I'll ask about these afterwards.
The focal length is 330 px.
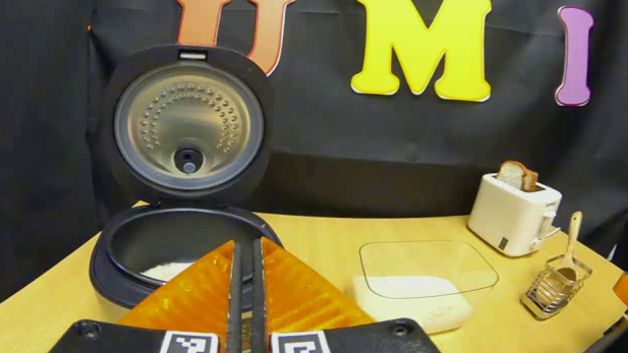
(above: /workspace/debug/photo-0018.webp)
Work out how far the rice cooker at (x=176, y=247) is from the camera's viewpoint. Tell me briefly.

Its depth is about 396 millimeters.

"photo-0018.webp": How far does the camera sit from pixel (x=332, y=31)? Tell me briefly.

Roughly 642 millimeters.

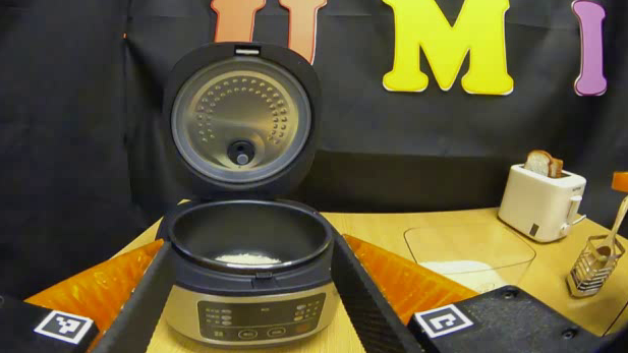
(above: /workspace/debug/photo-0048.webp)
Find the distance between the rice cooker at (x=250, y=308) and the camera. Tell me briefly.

Close to 263 millimeters.

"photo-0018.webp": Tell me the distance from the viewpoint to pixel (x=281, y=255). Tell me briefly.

Roughly 140 millimeters from the viewpoint.

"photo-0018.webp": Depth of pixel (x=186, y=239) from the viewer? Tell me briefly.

About 402 millimeters from the camera.

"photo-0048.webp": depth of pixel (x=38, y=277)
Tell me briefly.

It's roughly 635 millimeters from the lens.

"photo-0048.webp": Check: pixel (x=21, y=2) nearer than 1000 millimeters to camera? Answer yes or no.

yes

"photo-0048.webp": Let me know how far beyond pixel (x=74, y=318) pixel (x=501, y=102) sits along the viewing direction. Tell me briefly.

Close to 591 millimeters.

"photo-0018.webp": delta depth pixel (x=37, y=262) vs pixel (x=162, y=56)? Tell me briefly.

Approximately 354 millimeters.

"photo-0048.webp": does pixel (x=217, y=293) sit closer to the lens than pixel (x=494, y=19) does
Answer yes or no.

yes

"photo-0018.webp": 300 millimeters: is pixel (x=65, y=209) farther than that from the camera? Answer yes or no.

yes

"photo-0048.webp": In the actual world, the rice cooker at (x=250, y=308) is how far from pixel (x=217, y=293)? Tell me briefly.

approx 34 millimeters

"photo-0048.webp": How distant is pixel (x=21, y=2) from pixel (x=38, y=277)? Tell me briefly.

Best guess: 860 millimeters.

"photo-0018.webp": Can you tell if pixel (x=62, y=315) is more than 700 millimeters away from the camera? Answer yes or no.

no

